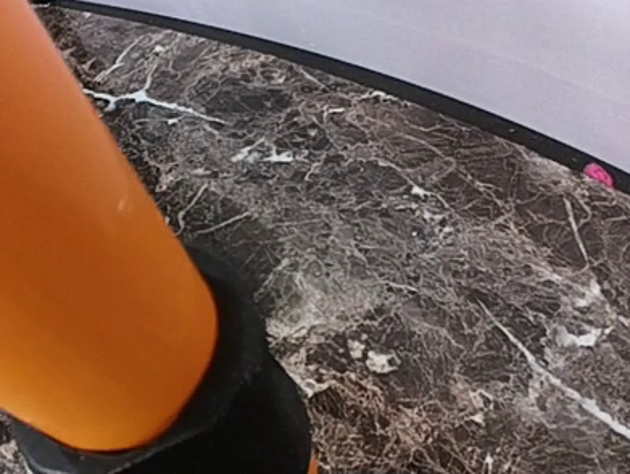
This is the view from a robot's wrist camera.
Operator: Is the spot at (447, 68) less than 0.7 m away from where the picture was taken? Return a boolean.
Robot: True
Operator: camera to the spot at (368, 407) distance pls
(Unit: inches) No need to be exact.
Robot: 10 in from the camera.
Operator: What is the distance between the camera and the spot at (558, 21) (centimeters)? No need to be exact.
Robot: 29 cm or so.
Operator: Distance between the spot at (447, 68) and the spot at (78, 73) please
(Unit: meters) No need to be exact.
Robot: About 0.35 m, straight-line.
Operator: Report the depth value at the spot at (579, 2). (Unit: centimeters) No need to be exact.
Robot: Around 27 cm.
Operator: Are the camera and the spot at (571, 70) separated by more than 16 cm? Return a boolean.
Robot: True
